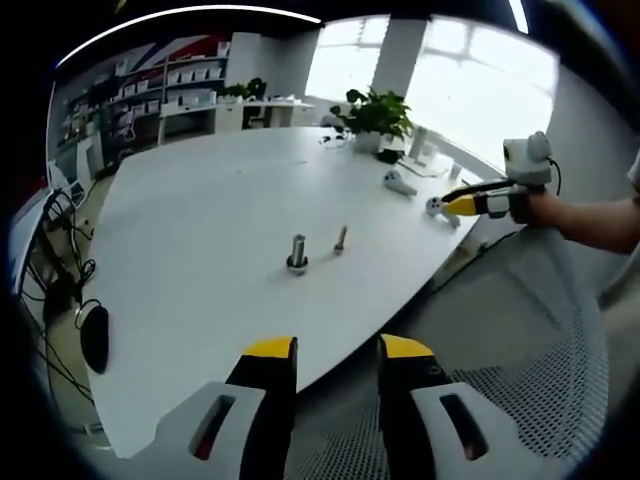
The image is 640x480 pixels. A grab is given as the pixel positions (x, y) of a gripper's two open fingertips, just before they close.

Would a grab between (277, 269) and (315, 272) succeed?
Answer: No

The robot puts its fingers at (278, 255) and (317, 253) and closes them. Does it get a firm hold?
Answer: Yes

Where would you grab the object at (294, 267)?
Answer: [[284, 244], [311, 261]]

